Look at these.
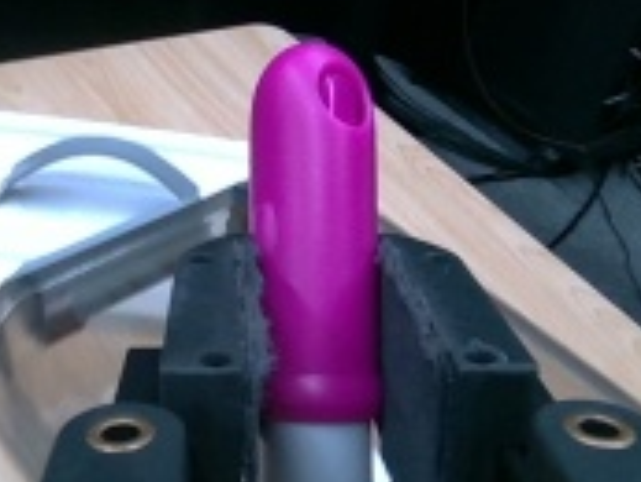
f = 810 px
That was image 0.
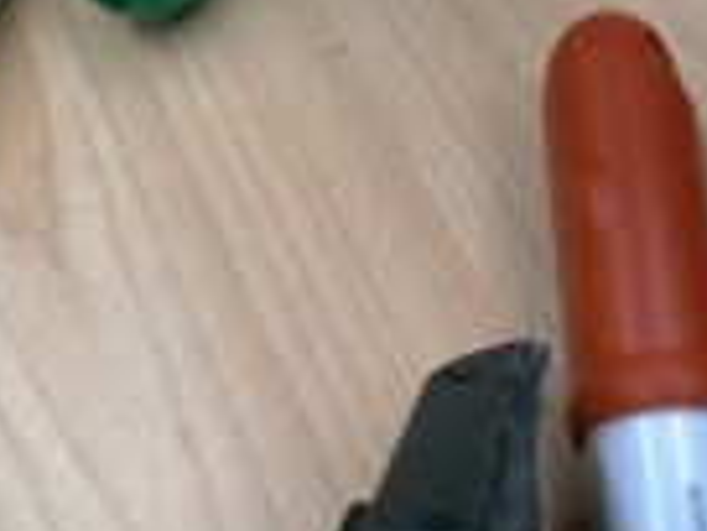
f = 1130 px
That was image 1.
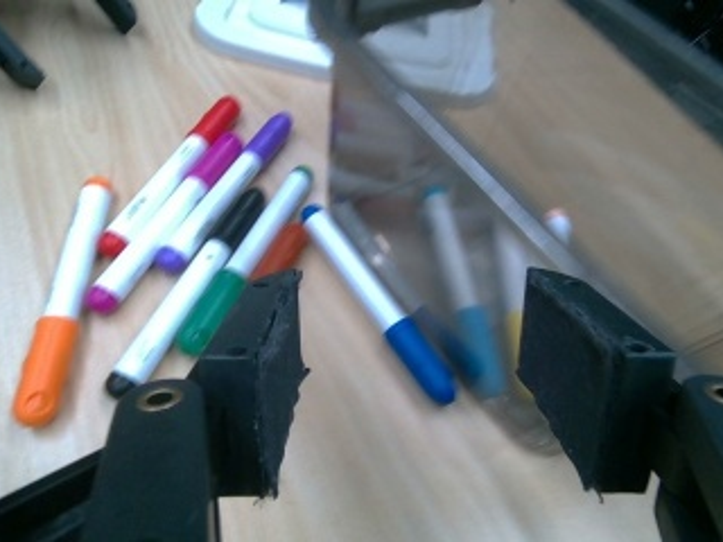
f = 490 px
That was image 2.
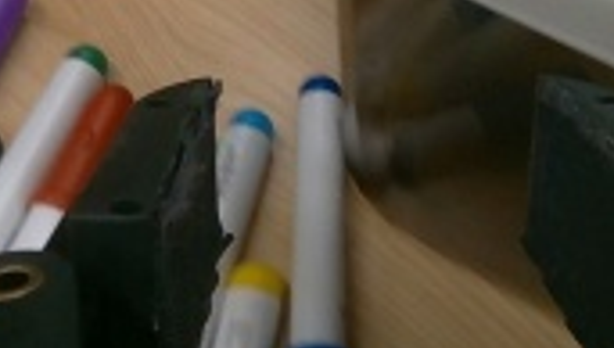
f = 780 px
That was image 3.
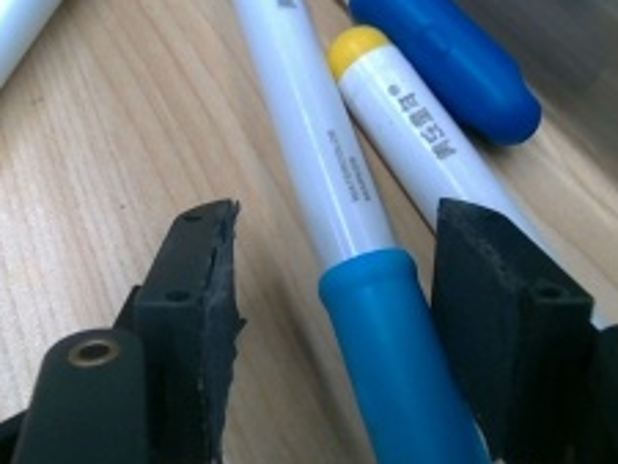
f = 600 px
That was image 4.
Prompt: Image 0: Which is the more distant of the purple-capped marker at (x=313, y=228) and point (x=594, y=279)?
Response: Point (x=594, y=279).

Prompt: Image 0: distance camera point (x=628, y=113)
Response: About 1.88 m.

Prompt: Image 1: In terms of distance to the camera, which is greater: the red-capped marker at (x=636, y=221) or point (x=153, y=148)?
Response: Point (x=153, y=148).

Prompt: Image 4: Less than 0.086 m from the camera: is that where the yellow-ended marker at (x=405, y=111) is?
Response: No.

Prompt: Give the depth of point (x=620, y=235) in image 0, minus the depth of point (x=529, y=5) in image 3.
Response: 1.65 m.

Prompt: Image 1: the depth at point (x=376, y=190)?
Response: About 0.13 m.

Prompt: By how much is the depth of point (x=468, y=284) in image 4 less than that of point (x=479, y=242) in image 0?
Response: 0.46 m.

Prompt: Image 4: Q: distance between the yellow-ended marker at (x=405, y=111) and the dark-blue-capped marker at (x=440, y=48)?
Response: About 0.02 m.

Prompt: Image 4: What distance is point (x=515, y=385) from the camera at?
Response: About 0.07 m.

